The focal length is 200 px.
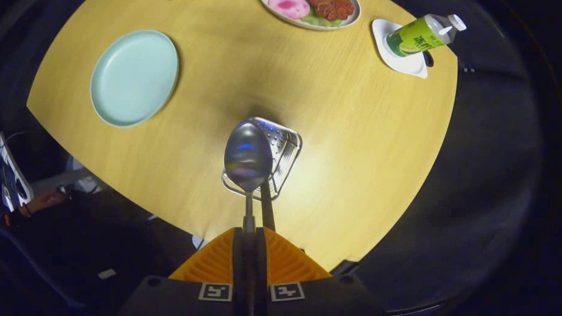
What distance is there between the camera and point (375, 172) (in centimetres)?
33.8

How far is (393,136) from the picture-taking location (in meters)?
0.33

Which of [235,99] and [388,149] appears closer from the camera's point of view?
[235,99]

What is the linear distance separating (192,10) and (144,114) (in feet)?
0.83

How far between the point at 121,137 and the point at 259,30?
341 mm

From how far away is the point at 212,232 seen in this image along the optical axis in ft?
1.10

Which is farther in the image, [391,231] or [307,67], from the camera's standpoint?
[391,231]

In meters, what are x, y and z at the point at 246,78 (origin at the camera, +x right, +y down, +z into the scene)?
(-0.052, -0.144, 0.291)

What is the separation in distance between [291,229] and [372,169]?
0.19 metres

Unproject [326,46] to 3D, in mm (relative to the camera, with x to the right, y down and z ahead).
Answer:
(86, -217, 289)

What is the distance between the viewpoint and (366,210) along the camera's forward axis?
352 millimetres

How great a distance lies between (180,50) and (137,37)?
0.10 metres

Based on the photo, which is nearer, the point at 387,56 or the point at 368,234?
the point at 387,56

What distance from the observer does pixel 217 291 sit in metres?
0.06

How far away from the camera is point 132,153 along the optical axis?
29.5cm

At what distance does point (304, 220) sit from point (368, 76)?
0.32m

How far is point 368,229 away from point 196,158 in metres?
0.37

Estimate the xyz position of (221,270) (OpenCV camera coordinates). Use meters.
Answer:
(-0.027, 0.065, 0.082)

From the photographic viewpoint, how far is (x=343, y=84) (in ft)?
1.00

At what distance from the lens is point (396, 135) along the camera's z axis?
32.9 cm

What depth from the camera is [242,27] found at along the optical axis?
270mm
